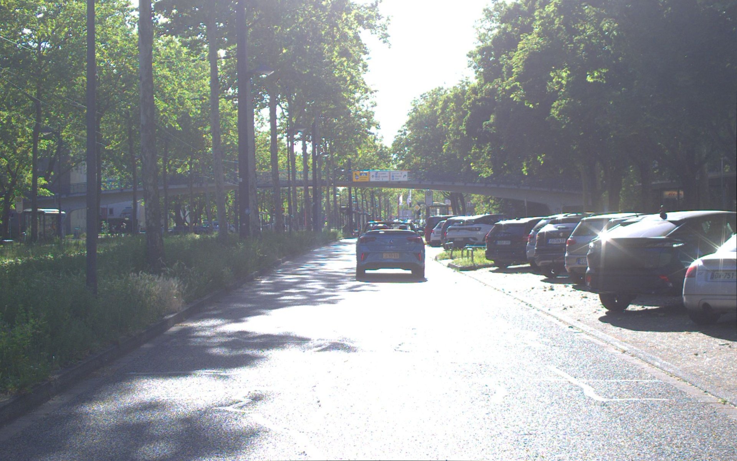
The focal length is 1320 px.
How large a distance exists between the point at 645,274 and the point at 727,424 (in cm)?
928

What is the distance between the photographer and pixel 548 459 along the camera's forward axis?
27.9 ft

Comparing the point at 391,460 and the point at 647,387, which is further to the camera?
the point at 647,387

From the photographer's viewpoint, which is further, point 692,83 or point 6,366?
point 692,83

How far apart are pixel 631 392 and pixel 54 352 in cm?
518

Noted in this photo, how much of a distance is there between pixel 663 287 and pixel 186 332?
682 centimetres

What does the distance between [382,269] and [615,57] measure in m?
11.7

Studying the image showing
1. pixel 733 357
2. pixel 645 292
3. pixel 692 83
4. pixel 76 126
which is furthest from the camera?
pixel 76 126

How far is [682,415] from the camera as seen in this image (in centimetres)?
1043

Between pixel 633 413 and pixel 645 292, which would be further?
pixel 645 292

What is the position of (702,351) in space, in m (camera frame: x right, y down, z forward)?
(3.81, 1.41, 14.91)

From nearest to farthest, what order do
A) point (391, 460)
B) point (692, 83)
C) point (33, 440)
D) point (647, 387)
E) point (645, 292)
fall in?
1. point (391, 460)
2. point (33, 440)
3. point (647, 387)
4. point (645, 292)
5. point (692, 83)

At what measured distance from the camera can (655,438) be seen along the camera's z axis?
368 inches

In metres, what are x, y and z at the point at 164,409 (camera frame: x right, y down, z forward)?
(-1.64, 1.48, 10.66)

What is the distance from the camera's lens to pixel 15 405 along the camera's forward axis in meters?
9.79

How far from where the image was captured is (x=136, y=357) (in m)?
14.3

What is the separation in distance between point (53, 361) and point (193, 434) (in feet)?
8.58

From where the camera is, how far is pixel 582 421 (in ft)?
33.1

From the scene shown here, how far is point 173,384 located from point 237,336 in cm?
494

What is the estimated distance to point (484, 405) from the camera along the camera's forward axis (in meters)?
10.9

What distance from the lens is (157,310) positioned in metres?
16.7

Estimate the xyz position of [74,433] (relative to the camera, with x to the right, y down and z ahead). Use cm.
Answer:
(-210, 148, 947)

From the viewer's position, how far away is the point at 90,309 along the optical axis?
14035mm
